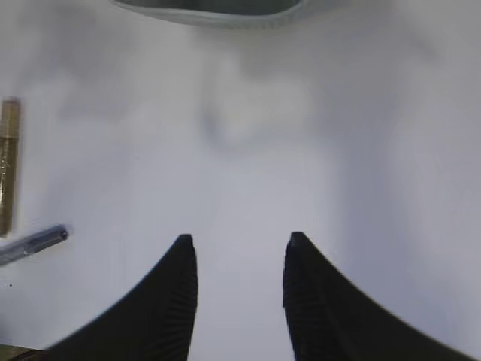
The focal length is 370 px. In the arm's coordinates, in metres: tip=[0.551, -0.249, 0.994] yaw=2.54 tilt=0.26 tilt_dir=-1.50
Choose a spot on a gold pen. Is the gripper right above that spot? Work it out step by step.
Gold pen: pixel (9, 165)
Spot straight below the gripper: (272, 145)
Offset right in the image ≈ -0.242 m
Offset up in the image ≈ -0.023 m
Image right, in the arm's axes = (cos(yaw), sin(yaw)) = (cos(2.54), sin(2.54)) = (-0.824, 0.566)
Image up, in the arm's axes = (-sin(yaw), cos(yaw)) = (-0.566, -0.824)
Move = offset right × image right + offset up × image up = -0.242 × (-0.824, 0.566) + (-0.023) × (-0.566, -0.824) = (0.212, -0.118) m
New position = tip + move = (0.551, -0.249) + (0.212, -0.118) = (0.763, -0.367) m
Distance to move = √(0.212² + (-0.118)²) = 0.243 m
Lined up (within 0.02 m)? 0.243 ≥ 0.02, so no
